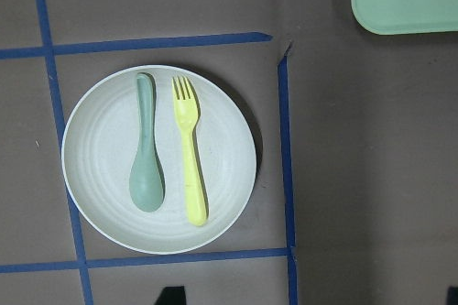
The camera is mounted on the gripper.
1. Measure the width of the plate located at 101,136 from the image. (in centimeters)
20.0 cm
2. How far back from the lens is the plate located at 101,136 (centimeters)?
45.6 cm
